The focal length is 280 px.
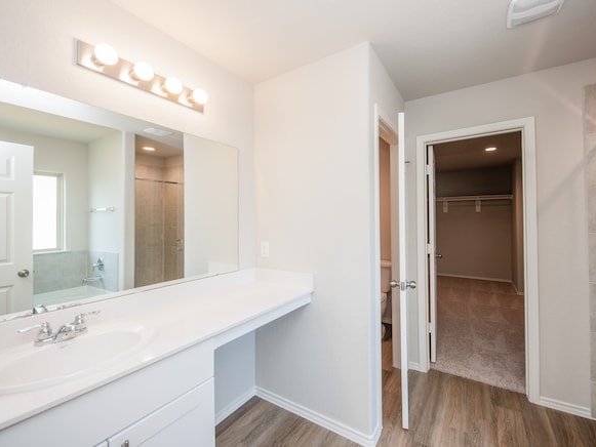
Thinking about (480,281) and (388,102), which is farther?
(480,281)

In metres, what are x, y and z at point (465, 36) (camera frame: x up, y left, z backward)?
(1.10, -0.98, -1.58)

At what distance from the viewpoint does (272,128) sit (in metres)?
2.08

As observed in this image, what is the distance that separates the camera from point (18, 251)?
1.17 m

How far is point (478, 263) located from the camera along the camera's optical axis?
571 cm

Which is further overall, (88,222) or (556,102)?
(556,102)

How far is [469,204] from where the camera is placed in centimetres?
580

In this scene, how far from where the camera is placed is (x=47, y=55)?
1211mm

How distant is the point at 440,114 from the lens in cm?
232

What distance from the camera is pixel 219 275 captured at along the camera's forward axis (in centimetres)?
193

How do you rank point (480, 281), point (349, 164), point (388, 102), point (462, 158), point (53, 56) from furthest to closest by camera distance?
point (480, 281), point (462, 158), point (388, 102), point (349, 164), point (53, 56)

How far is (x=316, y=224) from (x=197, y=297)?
35.0 inches

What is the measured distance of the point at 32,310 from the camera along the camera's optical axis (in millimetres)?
1169

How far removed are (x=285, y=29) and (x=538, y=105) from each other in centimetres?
186

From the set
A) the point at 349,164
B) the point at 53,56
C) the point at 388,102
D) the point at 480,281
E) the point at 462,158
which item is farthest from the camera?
the point at 480,281

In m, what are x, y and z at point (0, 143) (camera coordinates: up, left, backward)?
(0.31, 1.14, -1.12)

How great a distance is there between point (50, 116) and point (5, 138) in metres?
0.19

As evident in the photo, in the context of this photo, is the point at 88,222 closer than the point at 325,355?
Yes

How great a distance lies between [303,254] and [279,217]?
33 centimetres

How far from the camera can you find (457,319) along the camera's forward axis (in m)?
3.55

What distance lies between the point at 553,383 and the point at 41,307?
120 inches

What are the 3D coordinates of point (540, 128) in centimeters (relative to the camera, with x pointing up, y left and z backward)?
(68, -174, -191)

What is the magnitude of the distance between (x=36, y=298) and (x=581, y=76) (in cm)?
333
